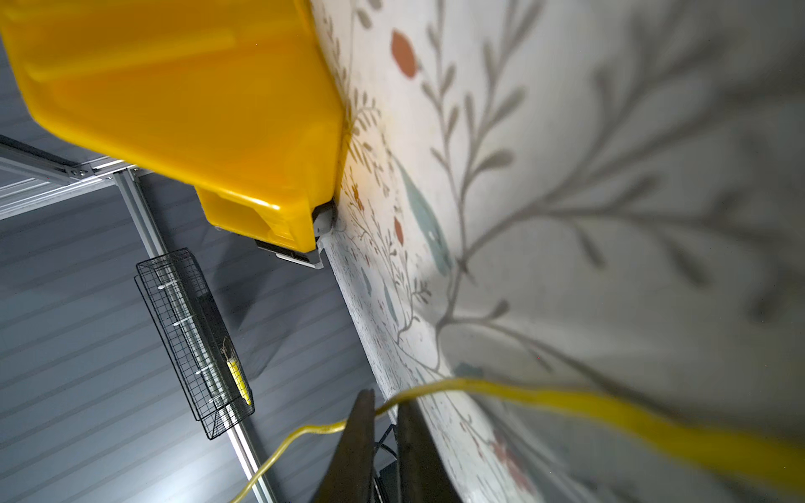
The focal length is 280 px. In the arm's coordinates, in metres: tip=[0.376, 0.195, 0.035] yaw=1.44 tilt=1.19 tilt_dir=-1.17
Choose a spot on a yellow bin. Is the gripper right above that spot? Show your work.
Yellow bin: at (194, 88)
Spot straight below the gripper: (447, 371)
Offset right in the image ≈ -0.082 m
Offset up in the image ≈ 0.065 m
Image right, in the arm's axes = (cos(yaw), sin(yaw)) = (cos(1.44), sin(1.44)) = (0.130, 0.991)
Image up, in the arm's axes = (-sin(yaw), cos(yaw)) = (-0.991, 0.130)
Move = offset right × image right + offset up × image up = -0.082 × (0.130, 0.991) + 0.065 × (-0.991, 0.130) = (-0.075, -0.073) m
New position = tip + move = (0.376, 0.195) + (-0.075, -0.073) = (0.301, 0.122) m
Length of the move = √((-0.075)² + (-0.073)²) = 0.105 m
Lined up (within 0.02 m)? 0.105 ≥ 0.02, so no
